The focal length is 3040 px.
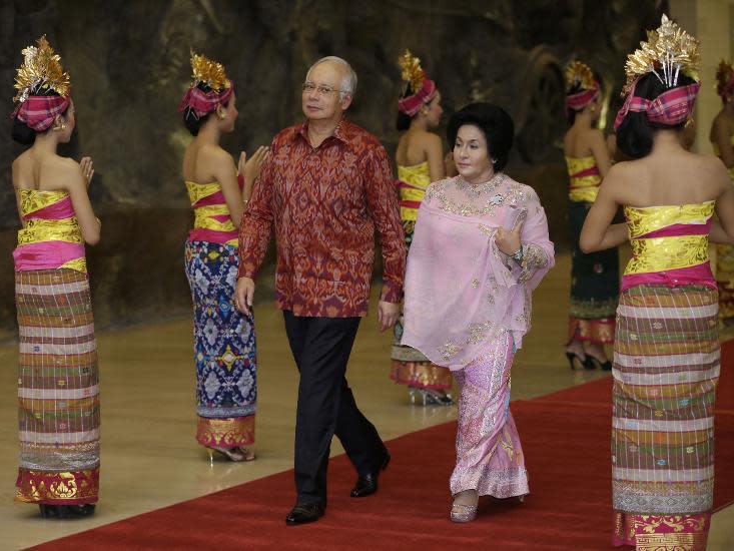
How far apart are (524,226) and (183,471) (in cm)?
286

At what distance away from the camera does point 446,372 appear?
15805 millimetres

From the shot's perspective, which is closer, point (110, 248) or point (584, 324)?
point (584, 324)

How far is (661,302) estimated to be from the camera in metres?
9.15

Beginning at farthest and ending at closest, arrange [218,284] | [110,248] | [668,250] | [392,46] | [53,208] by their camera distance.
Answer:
1. [392,46]
2. [110,248]
3. [218,284]
4. [53,208]
5. [668,250]

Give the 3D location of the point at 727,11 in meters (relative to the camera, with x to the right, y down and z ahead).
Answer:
(2.40, -1.76, 20.25)

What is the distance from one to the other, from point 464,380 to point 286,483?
1.55 m

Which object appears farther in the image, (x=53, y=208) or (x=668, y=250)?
(x=53, y=208)

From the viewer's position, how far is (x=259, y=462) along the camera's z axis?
1316 centimetres

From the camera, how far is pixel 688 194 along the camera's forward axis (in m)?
9.07

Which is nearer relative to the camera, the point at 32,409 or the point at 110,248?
the point at 32,409

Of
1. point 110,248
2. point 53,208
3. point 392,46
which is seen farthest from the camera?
point 392,46

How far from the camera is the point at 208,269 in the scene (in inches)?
516

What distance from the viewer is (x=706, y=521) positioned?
30.6 feet

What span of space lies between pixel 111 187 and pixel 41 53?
11.5 meters

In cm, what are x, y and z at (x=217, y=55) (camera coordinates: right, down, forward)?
(-121, -179, 2466)

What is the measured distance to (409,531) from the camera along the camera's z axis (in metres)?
10.4

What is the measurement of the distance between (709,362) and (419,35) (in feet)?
70.5

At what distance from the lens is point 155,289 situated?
23.3m

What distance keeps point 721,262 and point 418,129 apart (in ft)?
19.8

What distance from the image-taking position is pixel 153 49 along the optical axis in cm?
2330

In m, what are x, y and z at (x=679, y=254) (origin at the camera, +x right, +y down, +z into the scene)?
(0.94, -0.06, 9.13)

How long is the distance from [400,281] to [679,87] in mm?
1864
